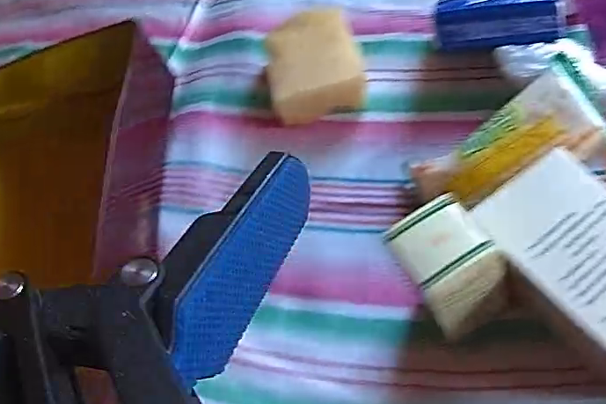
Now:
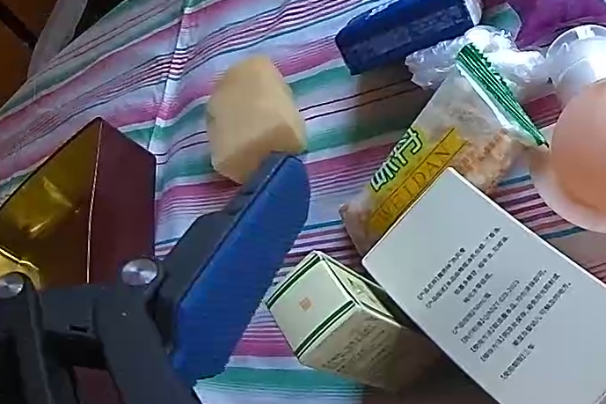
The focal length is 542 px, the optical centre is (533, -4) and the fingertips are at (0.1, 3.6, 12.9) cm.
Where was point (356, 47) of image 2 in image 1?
[451, 27]
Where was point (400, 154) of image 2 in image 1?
[495, 129]
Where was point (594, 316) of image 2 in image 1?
out of view
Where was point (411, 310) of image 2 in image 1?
[520, 259]
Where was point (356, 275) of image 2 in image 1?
[474, 223]
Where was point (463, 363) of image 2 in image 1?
[567, 307]
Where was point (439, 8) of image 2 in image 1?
[538, 14]
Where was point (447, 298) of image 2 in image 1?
[557, 251]
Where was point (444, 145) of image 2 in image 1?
[540, 129]
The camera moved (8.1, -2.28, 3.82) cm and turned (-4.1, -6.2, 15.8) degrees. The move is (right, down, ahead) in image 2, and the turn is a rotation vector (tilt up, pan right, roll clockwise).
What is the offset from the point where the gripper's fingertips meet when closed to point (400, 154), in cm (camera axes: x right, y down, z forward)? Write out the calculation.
Match in image 1: (495, 129)
Lens distortion: small
Corrected for the turn = (495, 129) rotated by (4.1, 6.2, -15.8) degrees = (585, 86)
Shift in x = 585 - 400 = 185 px
Pixels from centre = 585 - 533 = 52 px
Depth = (focal length * move right - pixels from centre * move ahead) / shift = (542 * 8.1 - 52 * 3.82) / 185 = (4390.2 - 198.64) / 185 = 4191.56 / 185 = 22.7 cm
Right of the camera ~ -5.8 cm
Down from the camera ~ 7.0 cm
Offset = (right, down, depth) - fingertips = (-5.8, 7.0, 22.7) - (0.1, 3.6, 12.9) = (-5.9, 3.4, 9.8) cm
Would the fingertips close on that exact spot? no
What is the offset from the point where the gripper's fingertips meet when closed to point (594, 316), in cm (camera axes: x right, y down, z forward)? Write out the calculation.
Match in image 1: out of view, so can't triangulate
Depth by eye ~ 13.7 cm
Right of the camera ~ 1.8 cm
Down from the camera ~ 9.3 cm
Offset = (right, down, depth) - fingertips = (1.8, 9.3, 13.7) - (0.1, 3.6, 12.9) = (1.7, 5.7, 0.8) cm
Would the fingertips close on that exact spot? no
